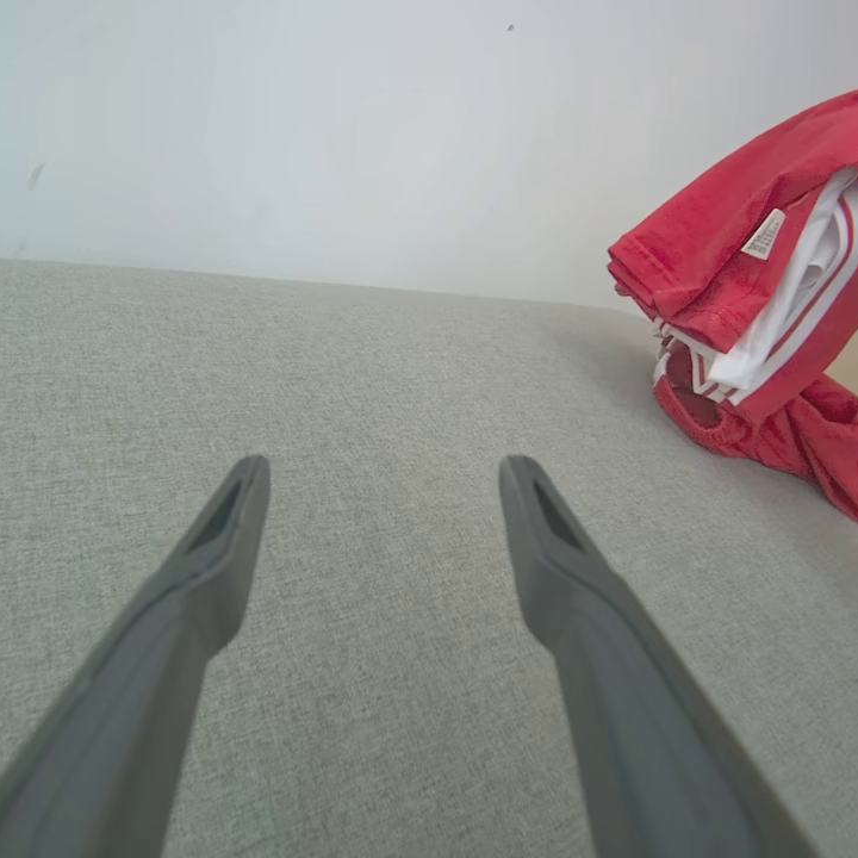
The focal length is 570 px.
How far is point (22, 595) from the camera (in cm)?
16.5
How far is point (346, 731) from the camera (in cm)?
16.8
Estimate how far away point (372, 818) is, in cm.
15.5
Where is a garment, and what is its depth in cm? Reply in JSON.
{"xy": [757, 266], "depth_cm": 31.6}
